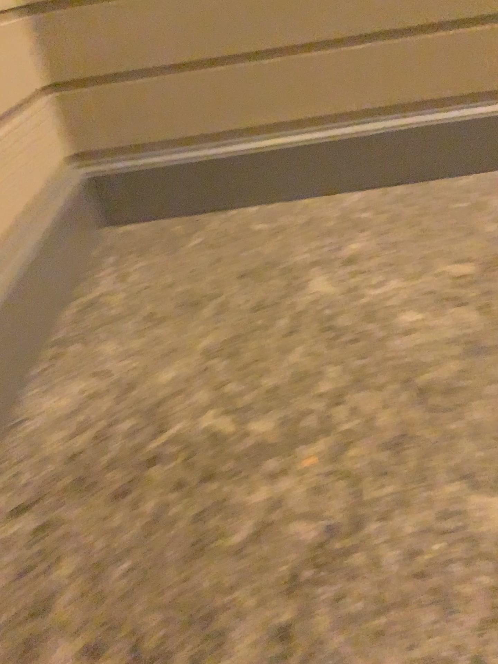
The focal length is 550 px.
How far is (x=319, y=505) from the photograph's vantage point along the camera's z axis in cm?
117

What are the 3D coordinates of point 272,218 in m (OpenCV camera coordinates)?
(0.11, -0.48, 2.49)

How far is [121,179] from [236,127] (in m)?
0.58

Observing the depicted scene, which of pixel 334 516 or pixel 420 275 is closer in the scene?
pixel 334 516

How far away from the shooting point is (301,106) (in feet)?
8.05

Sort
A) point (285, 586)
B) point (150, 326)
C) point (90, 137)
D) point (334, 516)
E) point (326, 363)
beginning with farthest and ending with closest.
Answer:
point (90, 137), point (150, 326), point (326, 363), point (334, 516), point (285, 586)

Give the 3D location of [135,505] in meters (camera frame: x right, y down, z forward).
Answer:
(-0.25, 0.41, 1.24)

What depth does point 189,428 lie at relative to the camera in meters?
1.43

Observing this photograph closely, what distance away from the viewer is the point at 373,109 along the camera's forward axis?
2.46m

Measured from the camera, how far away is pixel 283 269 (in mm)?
2049

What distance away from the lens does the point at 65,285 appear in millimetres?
1902

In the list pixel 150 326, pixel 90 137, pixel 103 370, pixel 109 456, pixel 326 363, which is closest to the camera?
pixel 109 456

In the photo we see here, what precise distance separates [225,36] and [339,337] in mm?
1459

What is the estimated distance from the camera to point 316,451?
4.25ft

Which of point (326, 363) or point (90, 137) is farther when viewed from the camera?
point (90, 137)

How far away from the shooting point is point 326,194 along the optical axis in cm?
261

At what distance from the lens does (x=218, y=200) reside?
2625 mm

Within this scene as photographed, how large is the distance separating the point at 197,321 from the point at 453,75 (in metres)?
1.59

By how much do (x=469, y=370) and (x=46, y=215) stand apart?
147 cm

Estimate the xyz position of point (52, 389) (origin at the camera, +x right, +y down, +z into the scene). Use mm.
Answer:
(-580, 190, 1630)

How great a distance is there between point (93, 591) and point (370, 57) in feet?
7.36

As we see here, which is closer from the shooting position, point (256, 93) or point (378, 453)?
point (378, 453)

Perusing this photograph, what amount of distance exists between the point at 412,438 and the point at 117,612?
73cm
